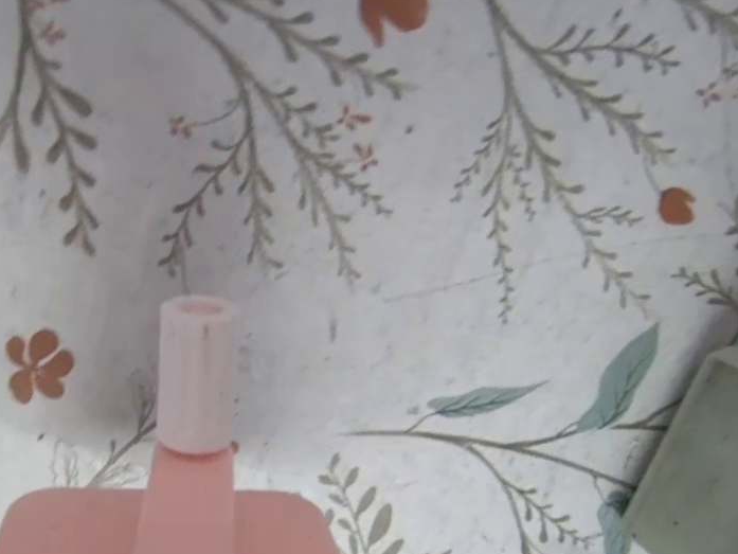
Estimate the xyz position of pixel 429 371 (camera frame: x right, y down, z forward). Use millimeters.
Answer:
(12, 21, 174)

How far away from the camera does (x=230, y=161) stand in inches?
5.99

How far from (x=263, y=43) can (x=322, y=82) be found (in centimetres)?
1.4

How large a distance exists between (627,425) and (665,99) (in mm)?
70

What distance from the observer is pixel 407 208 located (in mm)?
165

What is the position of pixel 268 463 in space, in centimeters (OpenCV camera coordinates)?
(-2.5, 4.2, 16.7)

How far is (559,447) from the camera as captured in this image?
18.7cm

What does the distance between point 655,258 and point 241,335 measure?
0.095 m

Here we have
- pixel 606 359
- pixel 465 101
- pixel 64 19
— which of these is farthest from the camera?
pixel 606 359

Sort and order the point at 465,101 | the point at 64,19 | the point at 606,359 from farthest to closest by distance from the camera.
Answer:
the point at 606,359
the point at 465,101
the point at 64,19

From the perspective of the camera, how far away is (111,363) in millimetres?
151

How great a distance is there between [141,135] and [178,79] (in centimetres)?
1.2

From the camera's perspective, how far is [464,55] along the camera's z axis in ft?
0.533

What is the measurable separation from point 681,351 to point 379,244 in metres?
0.078

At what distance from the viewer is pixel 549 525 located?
0.627 feet

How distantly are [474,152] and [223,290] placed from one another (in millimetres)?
60

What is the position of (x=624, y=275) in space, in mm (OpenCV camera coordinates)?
(54, 2, 183)

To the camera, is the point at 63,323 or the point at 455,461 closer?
the point at 63,323

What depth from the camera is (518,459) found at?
18.5 cm

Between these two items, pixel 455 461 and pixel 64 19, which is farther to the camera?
pixel 455 461

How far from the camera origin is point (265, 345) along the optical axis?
0.161m

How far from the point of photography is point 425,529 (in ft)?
0.596

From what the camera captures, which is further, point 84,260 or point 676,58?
point 676,58
